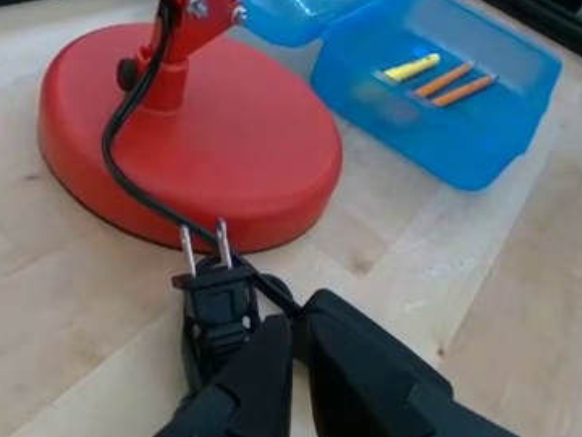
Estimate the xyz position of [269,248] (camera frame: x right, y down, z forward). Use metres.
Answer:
(-0.010, 0.014, 0.234)

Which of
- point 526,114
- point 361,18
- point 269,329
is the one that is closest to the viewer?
point 269,329

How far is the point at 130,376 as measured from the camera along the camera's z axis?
16.9 centimetres

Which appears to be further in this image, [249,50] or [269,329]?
[249,50]

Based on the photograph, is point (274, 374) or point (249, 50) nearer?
point (274, 374)

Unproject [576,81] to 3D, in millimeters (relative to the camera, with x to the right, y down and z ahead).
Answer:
(283, -135, 550)

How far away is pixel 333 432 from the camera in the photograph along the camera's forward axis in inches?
3.30

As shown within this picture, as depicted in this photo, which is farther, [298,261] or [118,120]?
[298,261]

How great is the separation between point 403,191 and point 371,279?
7.8 cm

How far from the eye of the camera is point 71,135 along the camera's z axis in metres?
0.204

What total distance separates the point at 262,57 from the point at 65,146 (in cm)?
13.2

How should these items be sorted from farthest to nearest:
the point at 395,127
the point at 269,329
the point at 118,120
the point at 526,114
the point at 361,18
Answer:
the point at 526,114 → the point at 361,18 → the point at 395,127 → the point at 118,120 → the point at 269,329

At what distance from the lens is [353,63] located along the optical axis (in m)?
0.312

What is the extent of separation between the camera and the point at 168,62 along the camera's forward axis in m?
0.213

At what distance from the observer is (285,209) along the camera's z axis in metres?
0.226

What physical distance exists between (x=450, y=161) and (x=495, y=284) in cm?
7.7

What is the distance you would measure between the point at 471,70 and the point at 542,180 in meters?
0.131

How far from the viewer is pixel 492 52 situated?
1.496 feet

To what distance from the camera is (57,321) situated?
0.564ft

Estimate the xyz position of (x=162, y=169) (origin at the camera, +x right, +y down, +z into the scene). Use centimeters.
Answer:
(-5.2, -2.0, 20.8)

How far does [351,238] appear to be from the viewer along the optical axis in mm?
259

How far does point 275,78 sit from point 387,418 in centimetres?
24.3

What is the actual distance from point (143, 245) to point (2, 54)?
14.0 cm
